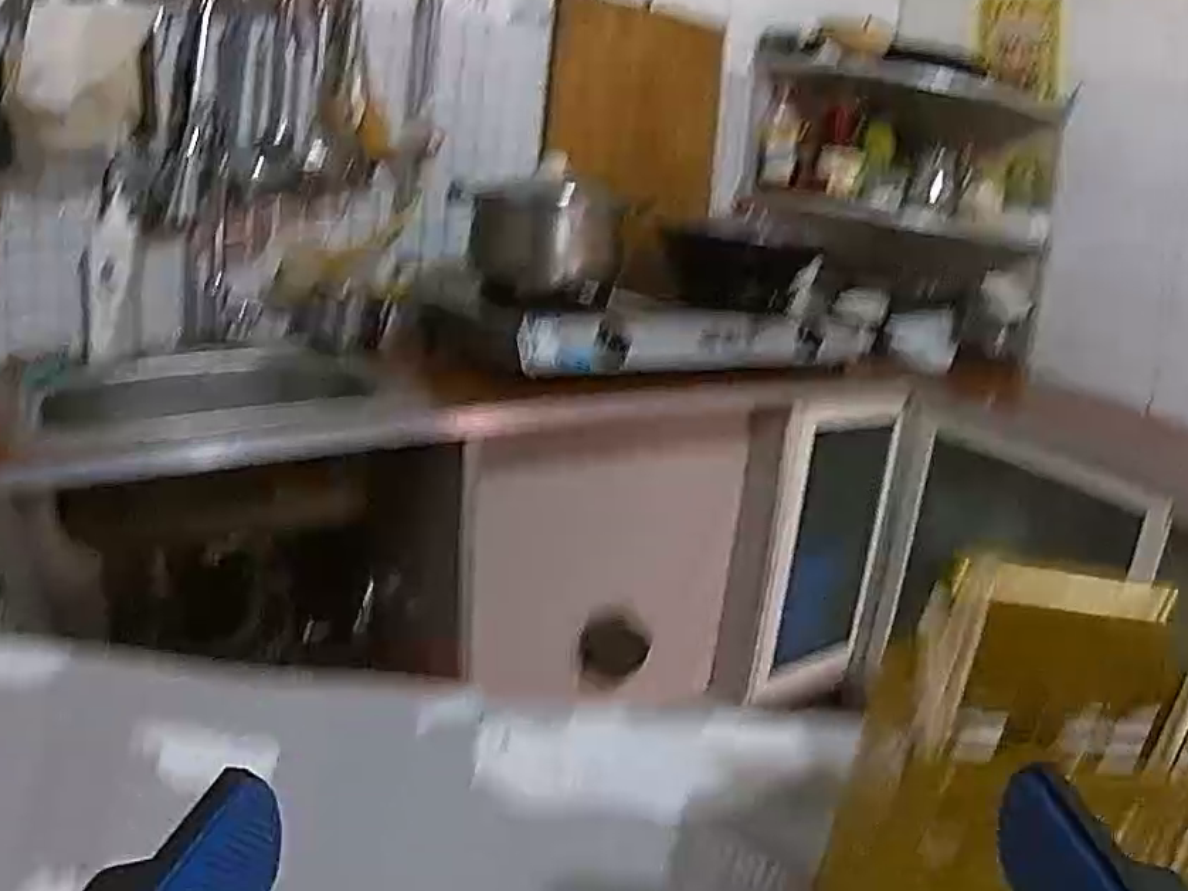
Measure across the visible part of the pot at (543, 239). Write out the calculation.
Actual size ≈ 23.3 cm
Edge pixels: (468, 244), (619, 232)
Size in pixels = √((619 - 468)² + (244 - 232)²) = 151 px
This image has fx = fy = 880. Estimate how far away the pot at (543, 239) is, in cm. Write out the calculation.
Distance = focal length × actual size / size in pixels = 880 × 23.3 / 151 = 135.8 cm
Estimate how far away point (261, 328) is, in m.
1.33
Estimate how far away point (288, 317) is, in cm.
136.1
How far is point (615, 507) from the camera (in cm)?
132.5
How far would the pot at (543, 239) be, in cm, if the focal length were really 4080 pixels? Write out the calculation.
Distance = focal length × actual size / size in pixels = 4080 × 23.3 / 151 = 629.6 cm
